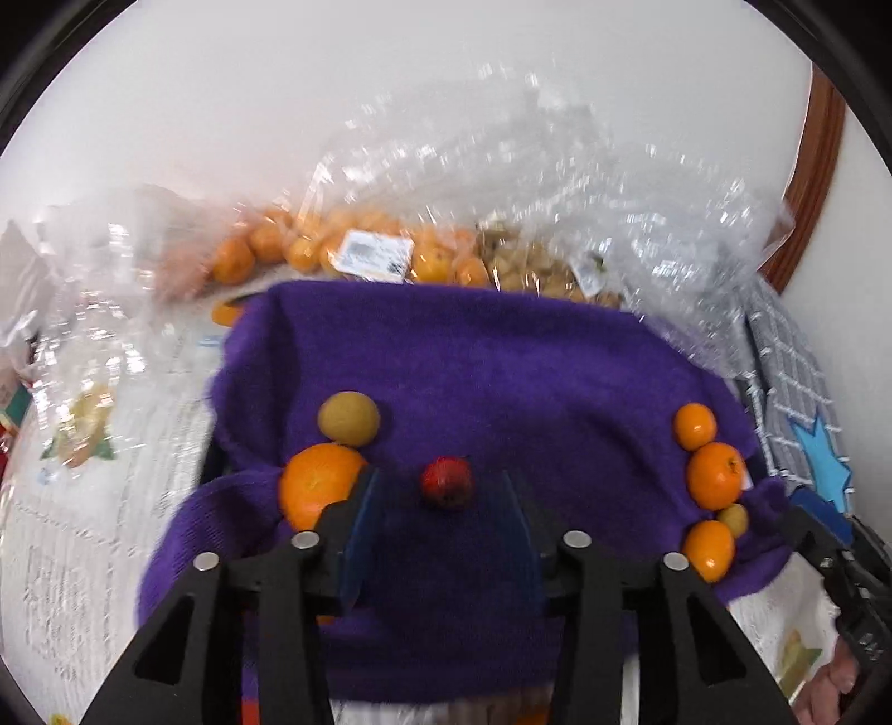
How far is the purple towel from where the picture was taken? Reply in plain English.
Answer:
Relative to the camera, the purple towel sits at a depth of 21 cm.
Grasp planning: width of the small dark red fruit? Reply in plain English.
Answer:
The width across the small dark red fruit works out to 2 cm.
